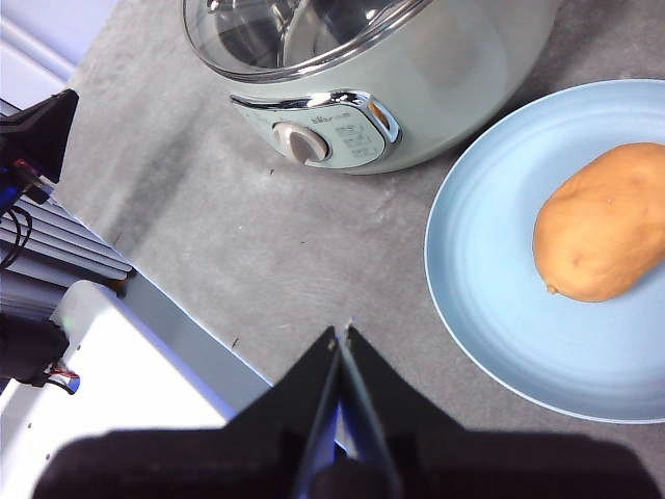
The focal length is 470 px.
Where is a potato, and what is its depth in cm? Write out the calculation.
Location: (599, 234)
Opposite edges: (599, 157), (599, 300)
Span in the image = 300 − 157 = 143 px
Physical span ≈ 7.6 cm
Depth = focal length × physical span / span in the image = 470 × 7.6 / 143 = 25.0 cm
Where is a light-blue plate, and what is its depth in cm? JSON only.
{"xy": [587, 361], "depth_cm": 26.3}
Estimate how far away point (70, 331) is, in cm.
50.5
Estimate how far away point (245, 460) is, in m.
0.053
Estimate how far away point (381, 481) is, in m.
0.068
